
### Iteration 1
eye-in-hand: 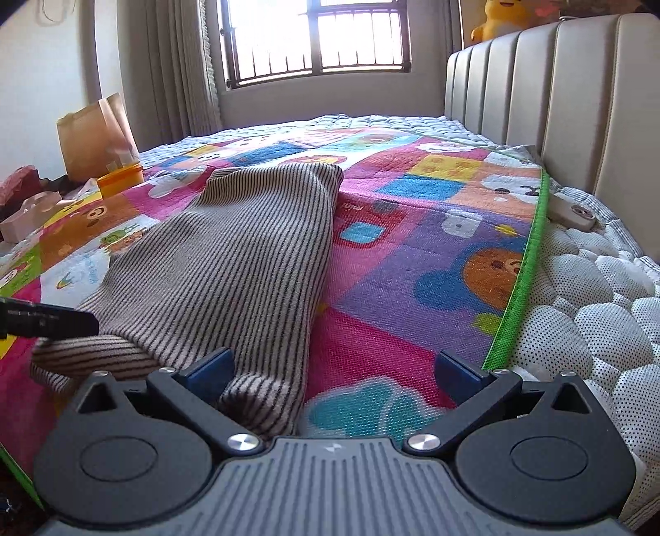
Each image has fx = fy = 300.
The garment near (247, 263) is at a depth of 19 centimetres.
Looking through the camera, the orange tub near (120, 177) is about 55 centimetres away.
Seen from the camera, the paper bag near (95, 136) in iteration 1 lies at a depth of 85 centimetres.

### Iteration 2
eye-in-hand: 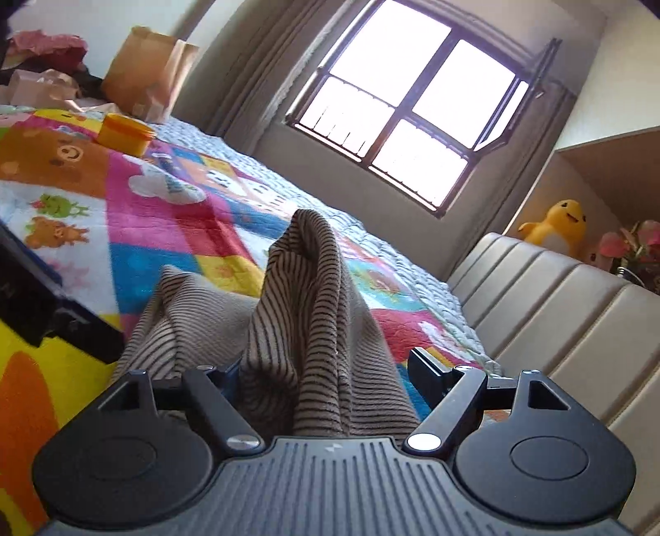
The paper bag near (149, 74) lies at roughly 78 centimetres from the camera.
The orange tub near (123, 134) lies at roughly 43 centimetres from the camera.
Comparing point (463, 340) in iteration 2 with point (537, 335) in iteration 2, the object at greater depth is point (463, 340) in iteration 2.
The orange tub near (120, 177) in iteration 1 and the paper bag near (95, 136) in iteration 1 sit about 65 centimetres from each other.
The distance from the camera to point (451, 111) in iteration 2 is 198 centimetres.
